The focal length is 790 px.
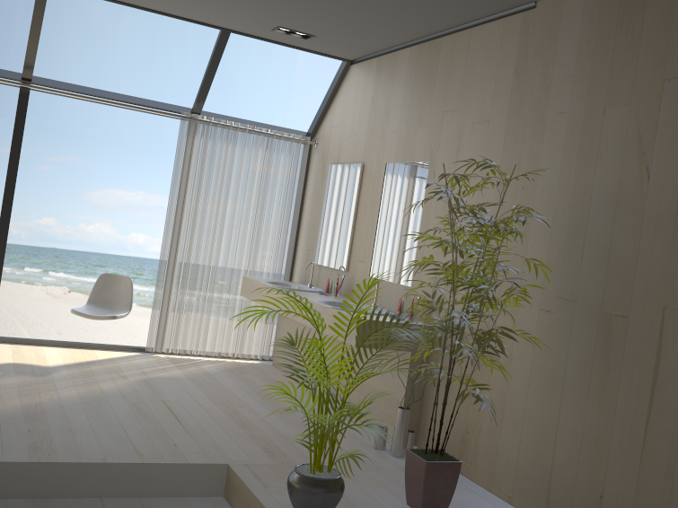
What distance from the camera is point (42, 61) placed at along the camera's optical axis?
52.3 ft

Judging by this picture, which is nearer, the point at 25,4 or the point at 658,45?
the point at 658,45

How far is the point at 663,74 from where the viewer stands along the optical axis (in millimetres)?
3552

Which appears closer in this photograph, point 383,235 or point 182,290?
point 383,235

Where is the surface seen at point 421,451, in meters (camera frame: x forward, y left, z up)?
(3.93, -0.41, -0.97)

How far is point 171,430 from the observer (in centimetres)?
466

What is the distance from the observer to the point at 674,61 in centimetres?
350

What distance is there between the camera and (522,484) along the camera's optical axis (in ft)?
13.5

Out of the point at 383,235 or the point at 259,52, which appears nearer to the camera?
the point at 383,235

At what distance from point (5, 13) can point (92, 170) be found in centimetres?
341

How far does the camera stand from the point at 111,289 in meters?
6.51

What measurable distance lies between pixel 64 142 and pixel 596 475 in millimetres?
14630

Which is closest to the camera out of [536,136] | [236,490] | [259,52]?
[236,490]

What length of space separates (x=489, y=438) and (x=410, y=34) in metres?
2.88

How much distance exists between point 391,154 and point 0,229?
10.4 feet

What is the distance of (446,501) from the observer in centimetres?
386

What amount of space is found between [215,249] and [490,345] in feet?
12.5

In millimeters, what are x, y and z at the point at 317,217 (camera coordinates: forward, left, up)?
(7060, 190, 324)

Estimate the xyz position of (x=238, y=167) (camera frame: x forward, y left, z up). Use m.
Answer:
(7.04, 0.89, 0.77)

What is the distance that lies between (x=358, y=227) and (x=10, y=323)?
1204 centimetres

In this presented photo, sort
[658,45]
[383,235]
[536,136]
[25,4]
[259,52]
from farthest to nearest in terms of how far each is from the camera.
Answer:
[259,52] > [25,4] > [383,235] > [536,136] > [658,45]

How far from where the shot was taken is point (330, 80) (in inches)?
680

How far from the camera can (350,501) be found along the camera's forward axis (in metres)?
3.88
